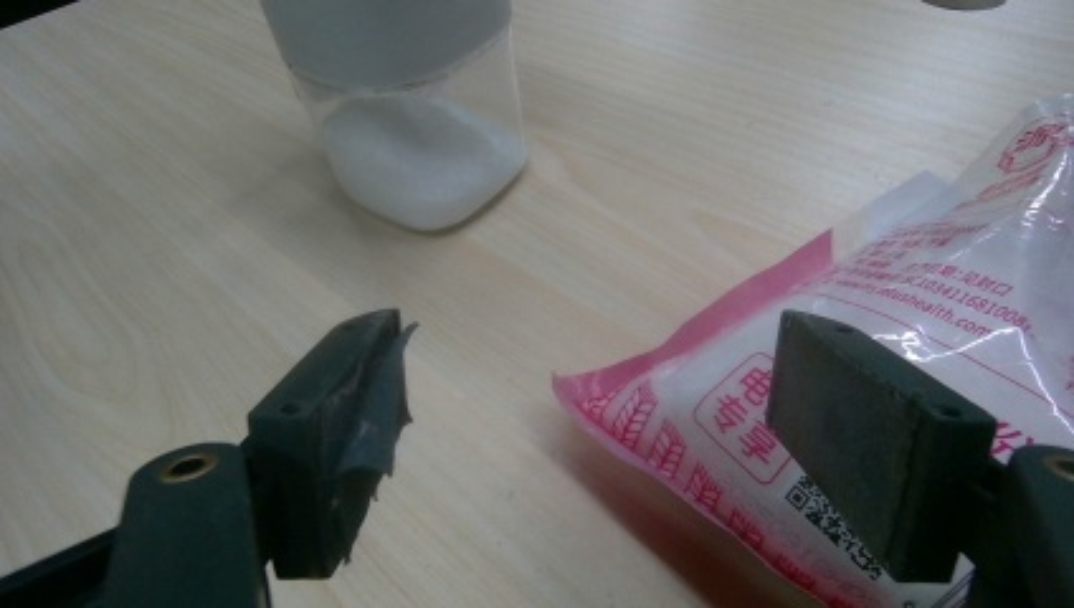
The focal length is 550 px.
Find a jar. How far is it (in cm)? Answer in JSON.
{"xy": [401, 64], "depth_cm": 17.0}
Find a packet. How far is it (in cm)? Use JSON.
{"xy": [941, 272], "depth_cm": 12.6}
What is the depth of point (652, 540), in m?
0.147
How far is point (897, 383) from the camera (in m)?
0.070
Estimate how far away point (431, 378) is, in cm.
18.6
